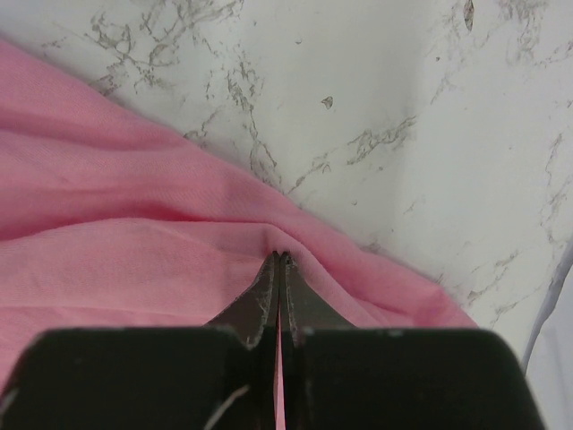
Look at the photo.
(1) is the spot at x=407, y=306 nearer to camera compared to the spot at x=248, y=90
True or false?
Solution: False.
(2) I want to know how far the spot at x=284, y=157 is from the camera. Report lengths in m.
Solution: 0.156 m.
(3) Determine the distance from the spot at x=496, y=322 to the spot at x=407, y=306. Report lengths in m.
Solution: 0.076 m.
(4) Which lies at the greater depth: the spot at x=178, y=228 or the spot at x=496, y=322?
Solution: The spot at x=496, y=322.
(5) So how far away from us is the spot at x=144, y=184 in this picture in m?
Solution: 0.135 m.
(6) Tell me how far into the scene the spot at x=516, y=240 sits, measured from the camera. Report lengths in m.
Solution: 0.205 m.
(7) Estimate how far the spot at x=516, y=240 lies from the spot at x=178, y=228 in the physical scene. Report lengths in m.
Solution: 0.191 m.
